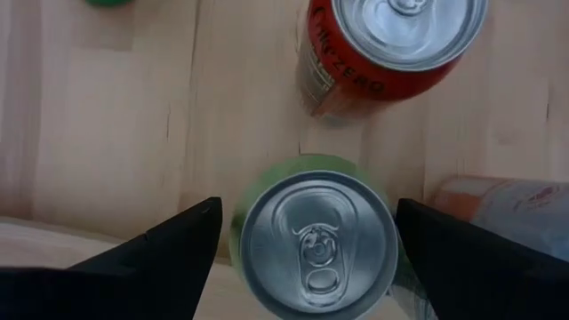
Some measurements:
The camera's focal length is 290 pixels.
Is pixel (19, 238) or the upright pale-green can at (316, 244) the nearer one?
The upright pale-green can at (316, 244) sits closer.

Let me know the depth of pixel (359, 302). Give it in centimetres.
About 10.2 centimetres.

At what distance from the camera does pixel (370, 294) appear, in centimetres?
Maybe 10.2 centimetres.

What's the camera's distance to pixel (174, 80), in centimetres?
Somewhere near 21.7 centimetres.

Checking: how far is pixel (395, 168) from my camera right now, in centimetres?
Maybe 22.0 centimetres.

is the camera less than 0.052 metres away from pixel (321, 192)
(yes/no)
no

